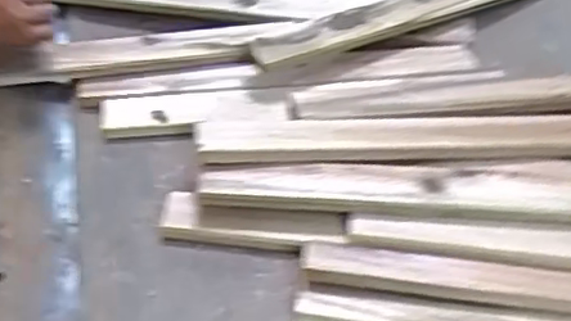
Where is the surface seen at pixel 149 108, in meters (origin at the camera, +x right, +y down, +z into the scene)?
(-0.148, -0.056, 0.814)

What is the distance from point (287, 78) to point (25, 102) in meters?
0.29

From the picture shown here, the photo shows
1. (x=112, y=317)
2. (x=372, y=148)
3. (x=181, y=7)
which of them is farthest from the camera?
(x=181, y=7)

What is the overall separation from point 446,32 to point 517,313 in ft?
1.28

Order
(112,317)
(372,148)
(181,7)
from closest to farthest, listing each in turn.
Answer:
1. (112,317)
2. (372,148)
3. (181,7)

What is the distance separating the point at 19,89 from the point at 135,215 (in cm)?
21.8

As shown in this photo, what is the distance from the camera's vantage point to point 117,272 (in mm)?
693

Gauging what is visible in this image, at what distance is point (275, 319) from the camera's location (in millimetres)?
659

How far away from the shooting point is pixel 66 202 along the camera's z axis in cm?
74.2

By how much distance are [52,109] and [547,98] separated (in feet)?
1.73

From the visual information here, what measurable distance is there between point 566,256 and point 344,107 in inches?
9.65

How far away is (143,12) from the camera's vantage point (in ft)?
3.06

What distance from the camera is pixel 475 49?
0.94m

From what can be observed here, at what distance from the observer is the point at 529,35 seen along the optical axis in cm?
94.5

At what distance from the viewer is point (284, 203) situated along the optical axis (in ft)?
2.32

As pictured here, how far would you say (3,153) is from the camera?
2.494 feet

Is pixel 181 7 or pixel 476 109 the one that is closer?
pixel 476 109

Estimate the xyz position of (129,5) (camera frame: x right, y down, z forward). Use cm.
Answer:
(-19.4, -19.2, 92.6)

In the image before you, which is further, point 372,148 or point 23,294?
point 372,148

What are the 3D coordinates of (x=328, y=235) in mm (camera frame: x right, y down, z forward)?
(37, 68, 704)

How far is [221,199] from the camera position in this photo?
70.8 cm

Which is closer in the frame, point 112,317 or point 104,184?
point 112,317

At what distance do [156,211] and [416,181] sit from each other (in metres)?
0.25
